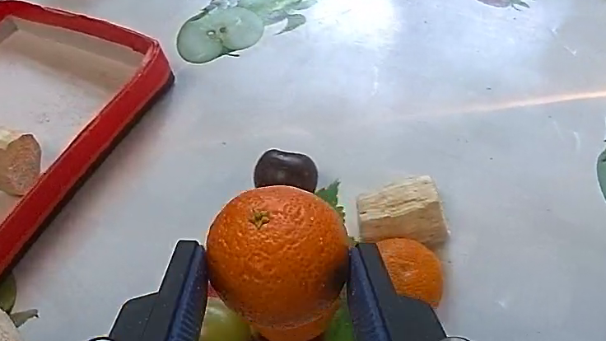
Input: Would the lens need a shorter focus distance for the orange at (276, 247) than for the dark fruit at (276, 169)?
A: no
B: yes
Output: B: yes
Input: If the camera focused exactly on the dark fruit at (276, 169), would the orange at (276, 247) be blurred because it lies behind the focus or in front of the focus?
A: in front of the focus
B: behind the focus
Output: A: in front of the focus
